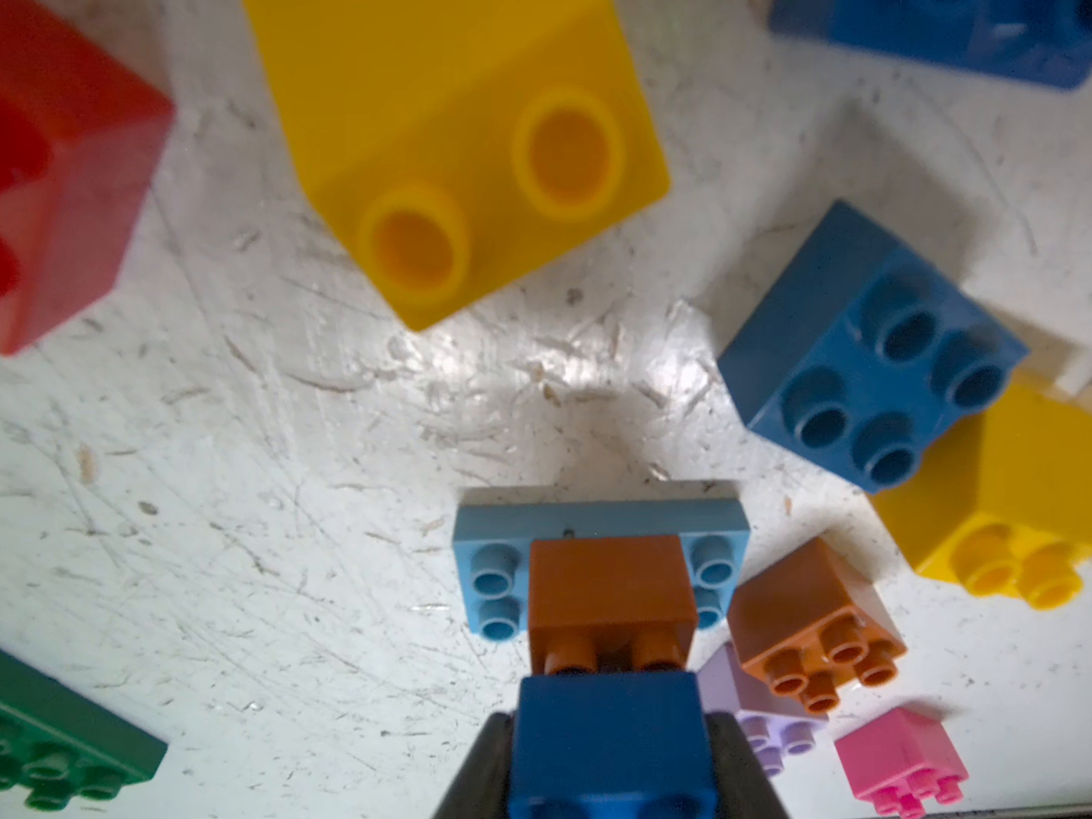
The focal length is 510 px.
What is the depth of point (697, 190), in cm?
7.6
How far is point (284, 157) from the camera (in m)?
0.069
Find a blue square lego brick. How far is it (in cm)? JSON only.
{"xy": [866, 353], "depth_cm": 7.3}
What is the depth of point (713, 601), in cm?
12.0
